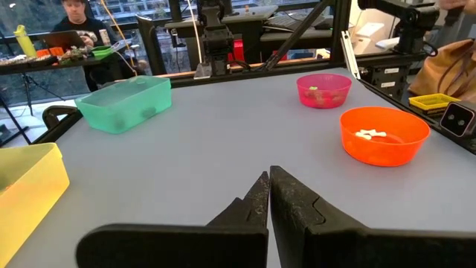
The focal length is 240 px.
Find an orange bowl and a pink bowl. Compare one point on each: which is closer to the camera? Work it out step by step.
Orange bowl: at (389, 151), depth ≈ 31.9 cm
Pink bowl: at (326, 97), depth ≈ 49.8 cm
Comparison: 31.9 < 49.8
Closer to the camera: orange bowl
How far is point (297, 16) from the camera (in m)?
1.188
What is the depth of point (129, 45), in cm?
260.0
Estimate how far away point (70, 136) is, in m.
0.516
